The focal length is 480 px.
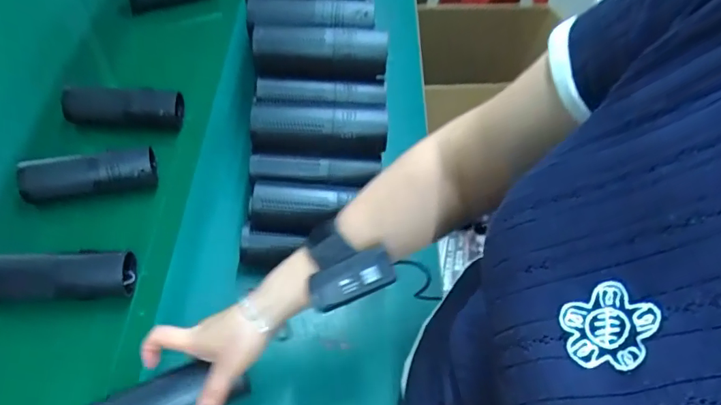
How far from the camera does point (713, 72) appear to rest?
0.649 ft

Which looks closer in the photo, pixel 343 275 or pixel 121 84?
pixel 343 275

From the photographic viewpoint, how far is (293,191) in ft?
1.801

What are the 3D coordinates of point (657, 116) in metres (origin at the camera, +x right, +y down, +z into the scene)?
(0.128, -0.037, 0.210)

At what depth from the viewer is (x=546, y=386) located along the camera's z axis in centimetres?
19.9

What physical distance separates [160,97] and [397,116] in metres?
0.613

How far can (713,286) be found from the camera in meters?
0.170

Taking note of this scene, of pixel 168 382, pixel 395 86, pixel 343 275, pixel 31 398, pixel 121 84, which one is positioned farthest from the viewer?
pixel 121 84

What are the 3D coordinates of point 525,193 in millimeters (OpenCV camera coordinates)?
(83, -4, 244)

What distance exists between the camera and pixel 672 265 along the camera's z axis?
18.3cm

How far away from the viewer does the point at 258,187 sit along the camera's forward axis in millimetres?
560

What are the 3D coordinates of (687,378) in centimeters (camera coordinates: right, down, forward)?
(11.1, 6.0, 16.5)

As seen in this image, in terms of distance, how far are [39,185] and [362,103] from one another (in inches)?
17.05

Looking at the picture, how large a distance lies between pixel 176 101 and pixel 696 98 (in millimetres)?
691

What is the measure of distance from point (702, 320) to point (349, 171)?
0.448 m

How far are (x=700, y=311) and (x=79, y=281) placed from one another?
0.581 meters

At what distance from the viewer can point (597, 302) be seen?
0.663ft

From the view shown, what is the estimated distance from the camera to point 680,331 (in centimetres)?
17.3

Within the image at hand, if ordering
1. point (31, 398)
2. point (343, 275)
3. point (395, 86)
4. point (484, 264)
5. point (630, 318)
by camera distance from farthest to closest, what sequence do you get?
point (395, 86) > point (31, 398) > point (343, 275) > point (484, 264) > point (630, 318)

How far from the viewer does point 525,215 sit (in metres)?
0.239

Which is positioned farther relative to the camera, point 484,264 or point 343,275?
point 343,275

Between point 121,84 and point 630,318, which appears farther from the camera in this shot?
point 121,84

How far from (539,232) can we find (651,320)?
61 mm
